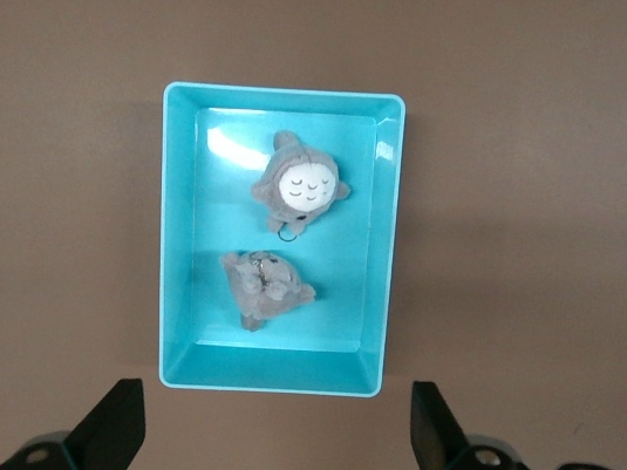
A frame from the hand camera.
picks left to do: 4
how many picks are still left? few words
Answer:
4 picks
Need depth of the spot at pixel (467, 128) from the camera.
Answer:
55.8 centimetres.
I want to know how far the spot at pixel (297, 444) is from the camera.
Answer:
60.9 centimetres.
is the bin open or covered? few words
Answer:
open, no lid
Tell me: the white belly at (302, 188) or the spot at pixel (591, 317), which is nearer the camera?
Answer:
The white belly at (302, 188).
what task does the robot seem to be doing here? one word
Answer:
picking
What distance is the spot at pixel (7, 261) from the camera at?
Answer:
56.2 centimetres.
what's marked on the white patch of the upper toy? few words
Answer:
small curved lines
